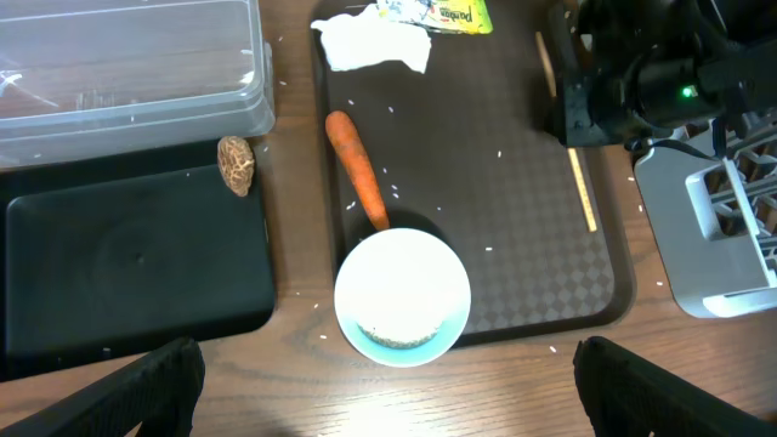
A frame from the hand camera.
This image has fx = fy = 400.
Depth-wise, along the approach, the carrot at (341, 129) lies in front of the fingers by 32.7 cm.
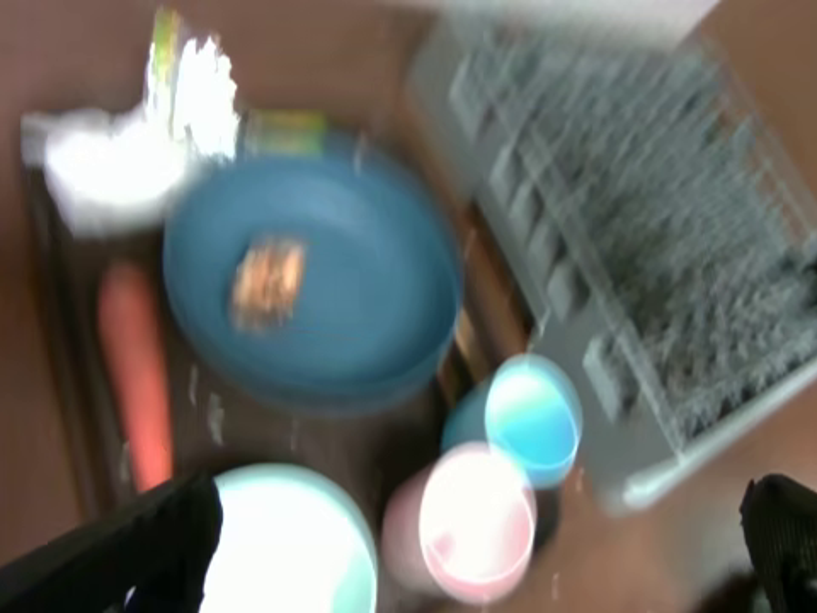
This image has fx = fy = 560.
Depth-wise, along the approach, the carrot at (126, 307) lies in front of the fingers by 21.8 cm.
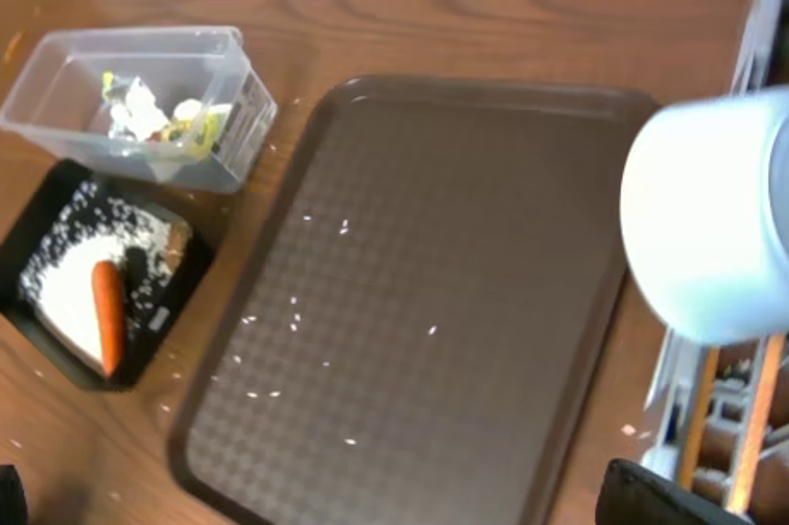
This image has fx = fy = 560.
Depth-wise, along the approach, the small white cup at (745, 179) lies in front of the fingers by 14.3 cm.
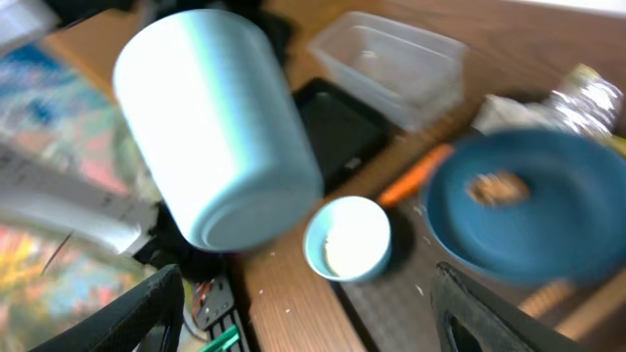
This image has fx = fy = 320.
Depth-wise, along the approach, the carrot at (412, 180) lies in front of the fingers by 34.1 cm.
